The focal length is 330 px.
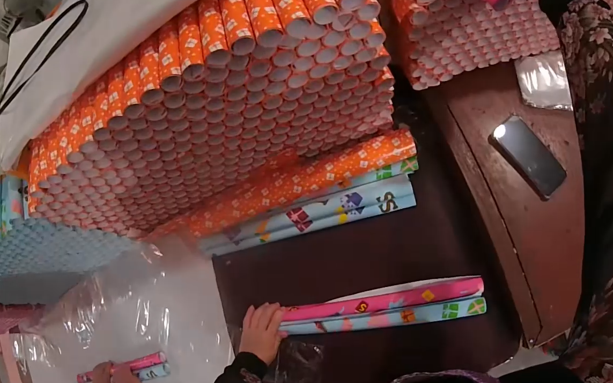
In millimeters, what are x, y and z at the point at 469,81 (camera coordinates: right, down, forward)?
(312, -225, 568)

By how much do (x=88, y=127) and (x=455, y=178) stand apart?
0.670 meters

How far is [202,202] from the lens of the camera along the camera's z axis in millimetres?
677

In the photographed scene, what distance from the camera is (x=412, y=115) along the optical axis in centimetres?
68.3

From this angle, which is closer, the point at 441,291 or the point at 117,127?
the point at 117,127

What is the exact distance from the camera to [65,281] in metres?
0.821

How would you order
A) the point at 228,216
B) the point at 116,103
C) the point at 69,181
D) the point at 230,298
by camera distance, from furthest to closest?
1. the point at 230,298
2. the point at 228,216
3. the point at 69,181
4. the point at 116,103

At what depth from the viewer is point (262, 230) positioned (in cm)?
65.8

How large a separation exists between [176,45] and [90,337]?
937 millimetres

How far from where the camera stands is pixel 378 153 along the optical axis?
0.579 meters

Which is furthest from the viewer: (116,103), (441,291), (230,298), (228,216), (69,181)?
(230,298)

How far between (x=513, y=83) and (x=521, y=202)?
24.6 centimetres

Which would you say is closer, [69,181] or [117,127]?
[117,127]

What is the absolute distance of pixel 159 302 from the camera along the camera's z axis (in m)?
0.740

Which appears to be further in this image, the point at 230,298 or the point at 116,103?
the point at 230,298

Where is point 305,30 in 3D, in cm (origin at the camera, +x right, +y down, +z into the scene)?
(-0.5, -17.0, 31.9)

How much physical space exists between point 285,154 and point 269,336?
1.155ft

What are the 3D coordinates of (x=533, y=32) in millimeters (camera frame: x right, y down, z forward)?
(417, -323, 468)

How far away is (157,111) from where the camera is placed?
1.212 feet

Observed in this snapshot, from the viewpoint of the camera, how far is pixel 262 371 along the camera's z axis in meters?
0.597

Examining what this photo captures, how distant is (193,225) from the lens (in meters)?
0.637

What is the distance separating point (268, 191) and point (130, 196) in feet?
0.853

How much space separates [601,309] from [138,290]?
906 mm
